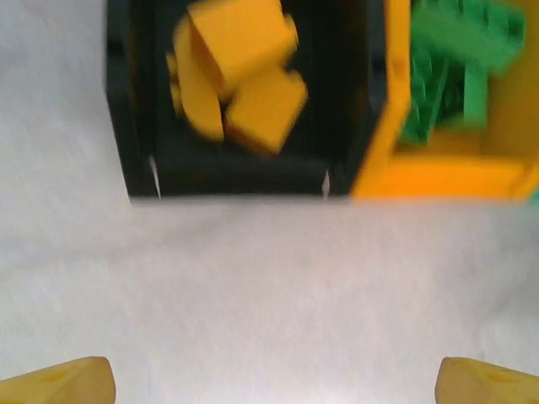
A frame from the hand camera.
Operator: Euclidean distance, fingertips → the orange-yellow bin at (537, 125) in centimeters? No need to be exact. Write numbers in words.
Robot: twenty-three centimetres
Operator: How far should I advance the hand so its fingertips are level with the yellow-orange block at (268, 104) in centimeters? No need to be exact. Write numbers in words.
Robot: fifteen centimetres
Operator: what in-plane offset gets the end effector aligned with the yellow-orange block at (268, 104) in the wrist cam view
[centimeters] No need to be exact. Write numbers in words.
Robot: zero centimetres to the left and five centimetres up
